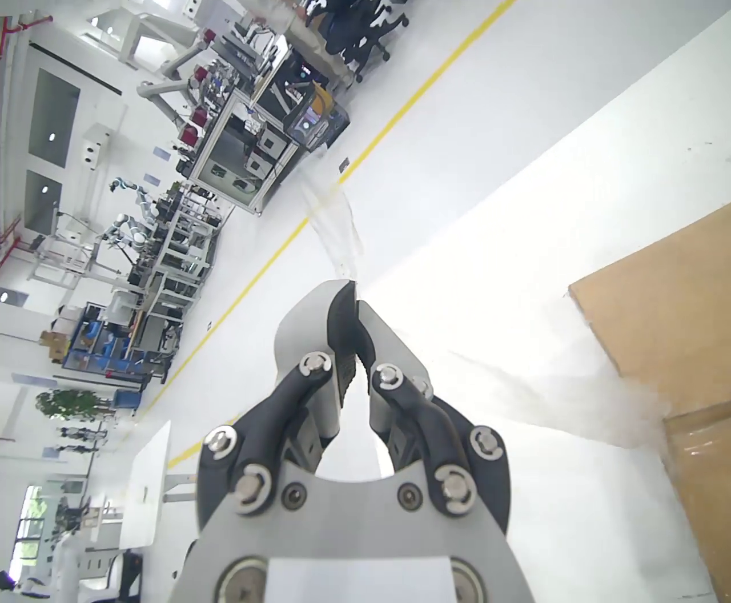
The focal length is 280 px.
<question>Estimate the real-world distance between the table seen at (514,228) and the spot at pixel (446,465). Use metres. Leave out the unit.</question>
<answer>0.477</answer>
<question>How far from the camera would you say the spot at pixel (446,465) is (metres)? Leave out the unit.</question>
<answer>0.063</answer>
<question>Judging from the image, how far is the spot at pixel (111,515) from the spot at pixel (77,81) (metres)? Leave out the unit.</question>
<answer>6.393</answer>
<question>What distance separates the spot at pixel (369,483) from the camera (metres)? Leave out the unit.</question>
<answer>0.060</answer>
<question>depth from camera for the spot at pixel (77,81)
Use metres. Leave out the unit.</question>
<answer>3.893</answer>
